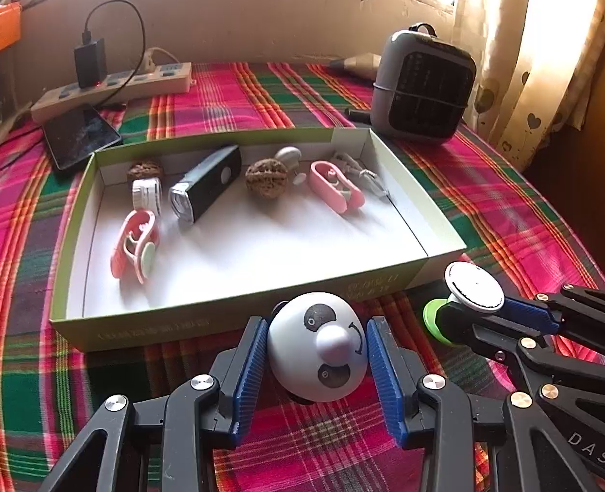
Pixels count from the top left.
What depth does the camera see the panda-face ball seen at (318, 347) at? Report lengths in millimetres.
106
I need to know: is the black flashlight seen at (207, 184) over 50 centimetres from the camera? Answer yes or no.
no
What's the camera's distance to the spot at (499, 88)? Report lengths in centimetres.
39.7
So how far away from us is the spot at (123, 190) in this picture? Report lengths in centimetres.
21.0
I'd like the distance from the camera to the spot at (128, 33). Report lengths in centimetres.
36.4
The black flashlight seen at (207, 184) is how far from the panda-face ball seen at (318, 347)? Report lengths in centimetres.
14.1
